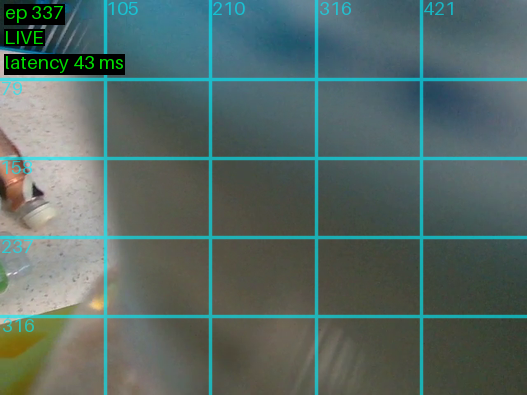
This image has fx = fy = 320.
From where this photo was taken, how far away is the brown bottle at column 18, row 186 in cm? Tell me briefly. About 36.2 centimeters.
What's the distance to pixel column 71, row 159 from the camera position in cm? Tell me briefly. 48.2 centimeters from the camera.
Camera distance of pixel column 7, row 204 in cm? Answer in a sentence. It's roughly 37.4 centimeters from the lens.
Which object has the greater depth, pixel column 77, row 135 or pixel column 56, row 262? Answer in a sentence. The farther one is pixel column 77, row 135.
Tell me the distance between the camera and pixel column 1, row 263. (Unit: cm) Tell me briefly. Close to 29.1 centimeters.
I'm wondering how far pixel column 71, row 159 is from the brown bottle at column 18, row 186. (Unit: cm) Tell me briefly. Around 12.8 centimeters, point to point.
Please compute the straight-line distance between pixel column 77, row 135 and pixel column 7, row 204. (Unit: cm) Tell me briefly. Straight line: 17.6 centimeters.
